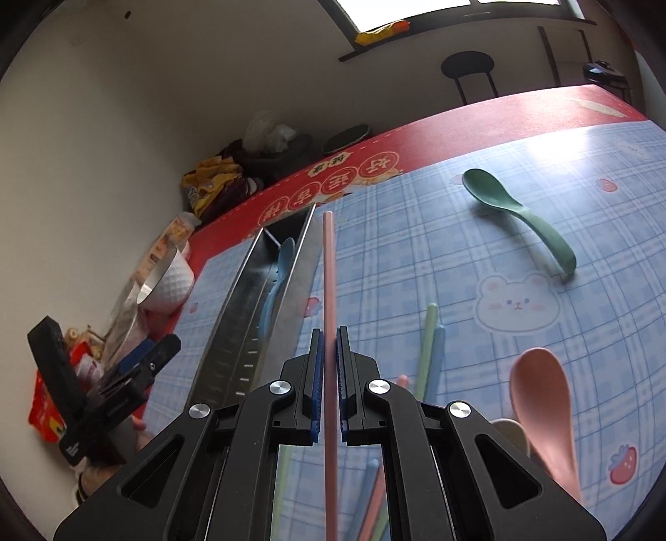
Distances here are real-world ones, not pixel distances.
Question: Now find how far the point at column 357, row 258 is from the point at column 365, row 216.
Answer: 70 mm

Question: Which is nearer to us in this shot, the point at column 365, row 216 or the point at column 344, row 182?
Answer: the point at column 365, row 216

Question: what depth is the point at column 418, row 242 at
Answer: 231 mm

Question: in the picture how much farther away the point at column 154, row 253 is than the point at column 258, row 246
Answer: 331 mm

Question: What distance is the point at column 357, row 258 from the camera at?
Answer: 263 mm

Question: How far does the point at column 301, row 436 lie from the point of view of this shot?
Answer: 64 mm

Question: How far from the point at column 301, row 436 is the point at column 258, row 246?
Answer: 293 mm

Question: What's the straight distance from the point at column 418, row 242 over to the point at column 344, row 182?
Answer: 211 mm

